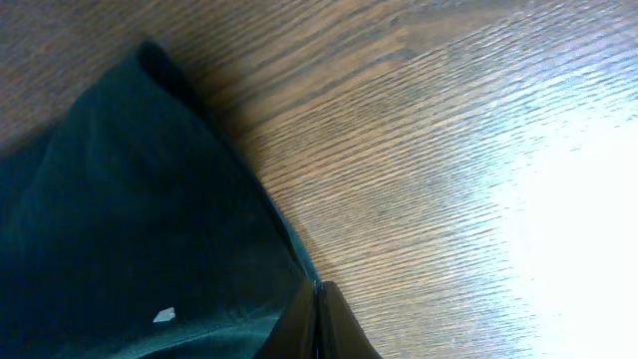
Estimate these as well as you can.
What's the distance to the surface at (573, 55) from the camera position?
10.5 cm

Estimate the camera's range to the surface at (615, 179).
11.7 cm

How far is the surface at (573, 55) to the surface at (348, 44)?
7.4 cm

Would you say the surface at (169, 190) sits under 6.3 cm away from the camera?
no

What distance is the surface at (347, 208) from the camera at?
14.0 cm

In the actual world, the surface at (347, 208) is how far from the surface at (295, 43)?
7.0 cm

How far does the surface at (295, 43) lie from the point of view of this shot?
11.9 cm

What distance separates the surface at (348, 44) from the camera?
11.6 cm

